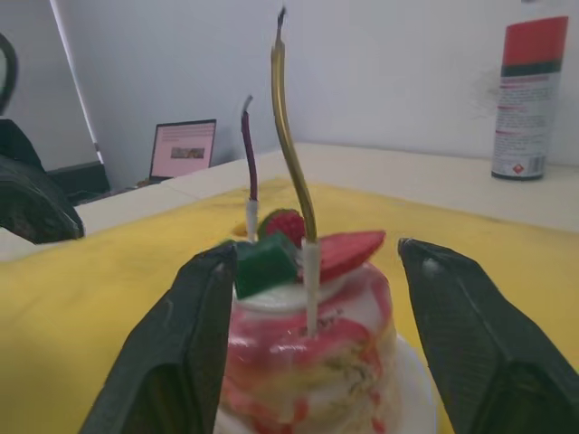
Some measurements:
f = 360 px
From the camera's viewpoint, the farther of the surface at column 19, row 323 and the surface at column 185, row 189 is the surface at column 185, row 189.
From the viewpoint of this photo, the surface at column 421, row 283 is 0.085 meters away.
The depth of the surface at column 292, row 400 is 0.111 meters.
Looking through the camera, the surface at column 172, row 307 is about 0.067 meters away.
